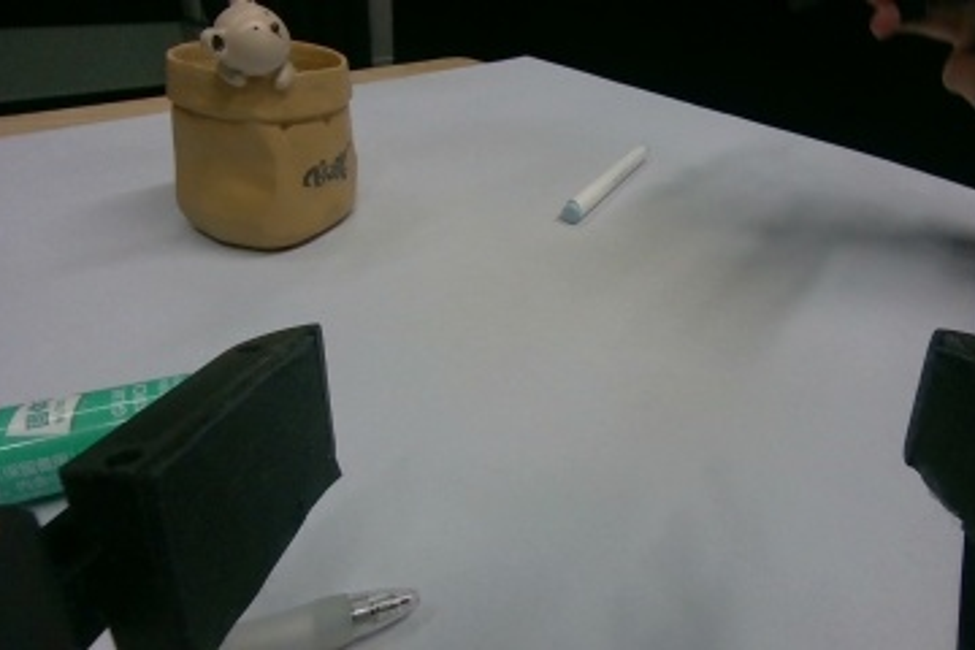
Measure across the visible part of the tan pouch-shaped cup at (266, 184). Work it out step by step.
True size ≈ 7.3 cm
Endpoints: (259, 79), (271, 247)
Apparent size = sqrt((271 - 259)^2 + (247 - 79)^2) = 168 px
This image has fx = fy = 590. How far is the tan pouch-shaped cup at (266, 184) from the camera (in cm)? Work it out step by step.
Distance = focal length * true size / apparent size = 590 * 7.3 / 168 = 25.6 cm
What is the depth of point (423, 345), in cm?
23.6
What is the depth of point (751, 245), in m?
0.360
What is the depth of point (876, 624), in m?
0.164
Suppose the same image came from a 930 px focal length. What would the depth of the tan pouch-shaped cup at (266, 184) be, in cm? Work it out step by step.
Distance = focal length * true size / apparent size = 930 * 7.3 / 168 = 40.4 cm
